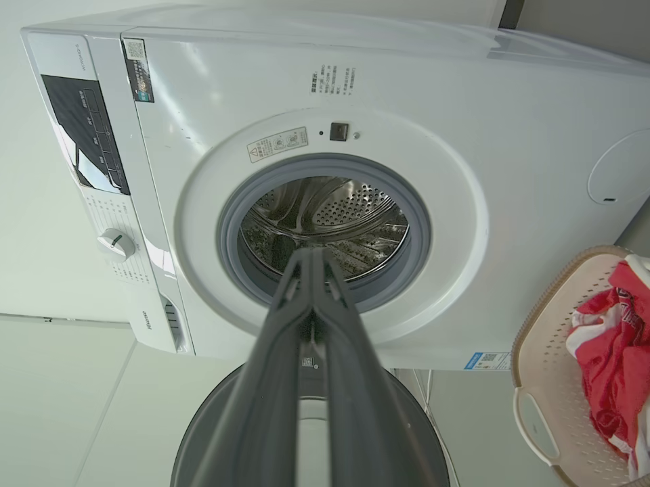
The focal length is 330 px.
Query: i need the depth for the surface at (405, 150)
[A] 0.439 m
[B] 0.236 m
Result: A
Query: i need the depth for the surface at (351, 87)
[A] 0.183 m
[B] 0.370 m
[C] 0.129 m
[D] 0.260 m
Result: B
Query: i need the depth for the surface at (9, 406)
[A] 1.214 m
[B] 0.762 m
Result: A
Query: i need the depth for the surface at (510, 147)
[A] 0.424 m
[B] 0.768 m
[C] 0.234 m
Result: A
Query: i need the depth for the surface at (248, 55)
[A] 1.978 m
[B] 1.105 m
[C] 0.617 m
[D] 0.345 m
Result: D
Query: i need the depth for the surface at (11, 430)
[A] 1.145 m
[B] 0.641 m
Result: A
